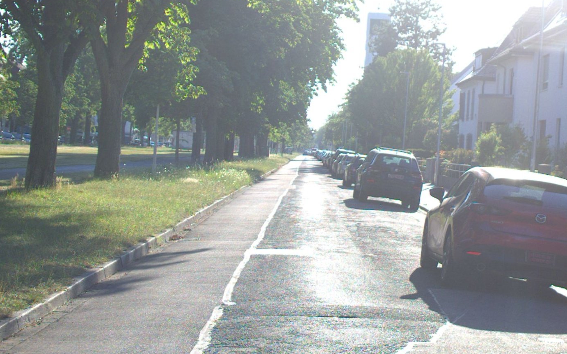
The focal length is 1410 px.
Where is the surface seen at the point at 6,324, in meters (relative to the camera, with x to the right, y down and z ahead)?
(-2.24, 1.19, 11.42)

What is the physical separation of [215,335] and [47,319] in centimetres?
197

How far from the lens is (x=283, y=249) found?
21.2 m

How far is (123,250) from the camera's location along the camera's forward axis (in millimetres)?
18283

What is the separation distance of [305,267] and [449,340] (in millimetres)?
6523

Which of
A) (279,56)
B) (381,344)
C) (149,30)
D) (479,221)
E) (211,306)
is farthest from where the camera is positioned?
(279,56)

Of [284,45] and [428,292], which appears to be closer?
[428,292]

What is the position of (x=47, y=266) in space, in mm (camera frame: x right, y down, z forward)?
(-2561, 957, 15271)

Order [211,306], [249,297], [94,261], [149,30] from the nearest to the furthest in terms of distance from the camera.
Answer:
[211,306]
[249,297]
[94,261]
[149,30]

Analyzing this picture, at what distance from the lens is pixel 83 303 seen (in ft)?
46.0

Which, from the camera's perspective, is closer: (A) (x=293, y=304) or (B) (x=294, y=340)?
(B) (x=294, y=340)

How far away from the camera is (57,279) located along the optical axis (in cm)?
1467

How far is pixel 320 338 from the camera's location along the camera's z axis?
11420mm

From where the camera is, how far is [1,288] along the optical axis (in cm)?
1309

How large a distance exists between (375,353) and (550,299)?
6.03 meters

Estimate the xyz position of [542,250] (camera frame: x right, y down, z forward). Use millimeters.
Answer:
(2832, 796, 15369)

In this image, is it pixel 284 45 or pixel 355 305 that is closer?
pixel 355 305

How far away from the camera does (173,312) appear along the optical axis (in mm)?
13012

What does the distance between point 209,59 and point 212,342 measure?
156 feet

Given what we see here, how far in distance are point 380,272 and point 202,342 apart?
683 centimetres

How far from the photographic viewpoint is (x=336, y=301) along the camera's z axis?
46.1 ft

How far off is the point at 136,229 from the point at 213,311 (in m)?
8.41

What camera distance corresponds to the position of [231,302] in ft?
45.9
